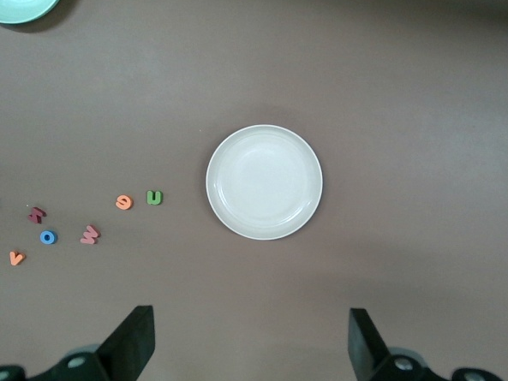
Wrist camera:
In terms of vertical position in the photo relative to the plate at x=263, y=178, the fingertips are further down.
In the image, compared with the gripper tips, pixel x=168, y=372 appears lower.
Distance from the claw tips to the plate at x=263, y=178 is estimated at 17 inches.
